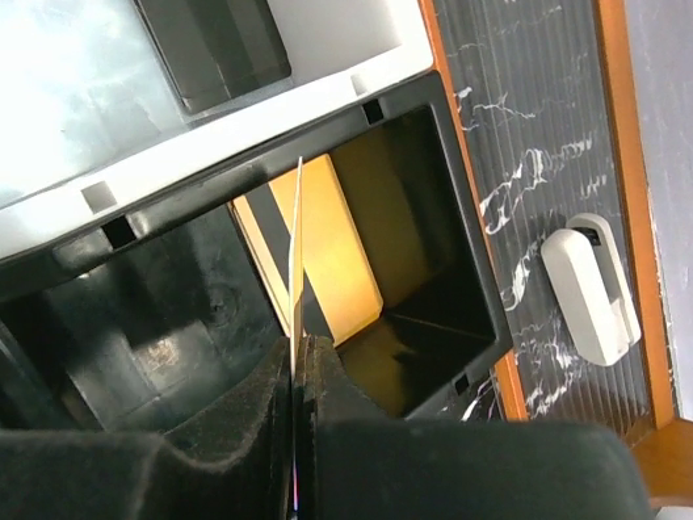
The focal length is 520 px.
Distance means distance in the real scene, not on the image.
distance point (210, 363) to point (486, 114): 21.7 cm
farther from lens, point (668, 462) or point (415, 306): Point (668, 462)
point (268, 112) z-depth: 15.2 cm
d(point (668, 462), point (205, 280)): 39.0 cm
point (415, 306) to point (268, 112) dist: 13.2 cm
